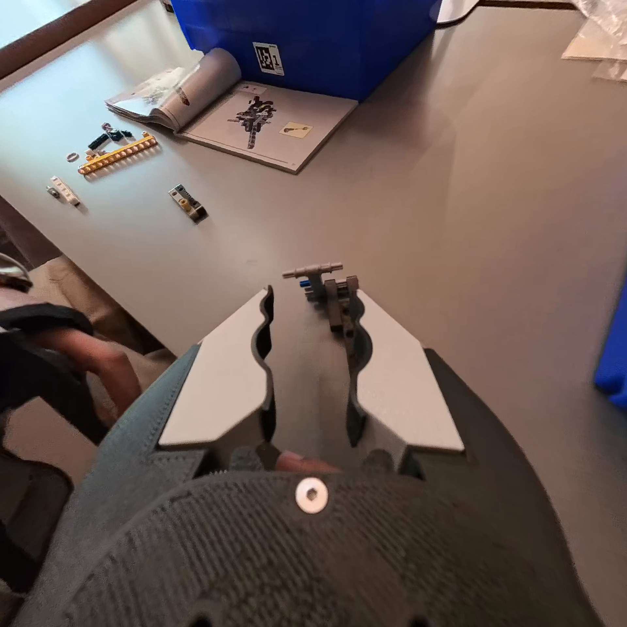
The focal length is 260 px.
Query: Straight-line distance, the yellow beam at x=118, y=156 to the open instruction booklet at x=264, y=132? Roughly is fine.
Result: 0.19 m.
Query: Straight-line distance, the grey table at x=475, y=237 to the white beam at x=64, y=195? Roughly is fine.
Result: 0.43 m.
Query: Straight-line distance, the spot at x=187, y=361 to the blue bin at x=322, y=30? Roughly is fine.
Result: 0.35 m.
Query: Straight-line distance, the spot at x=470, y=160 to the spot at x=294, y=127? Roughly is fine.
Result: 0.19 m.
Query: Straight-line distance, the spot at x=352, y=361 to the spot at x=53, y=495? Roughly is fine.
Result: 0.22 m.
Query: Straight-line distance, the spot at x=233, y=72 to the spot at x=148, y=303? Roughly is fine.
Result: 0.34 m.
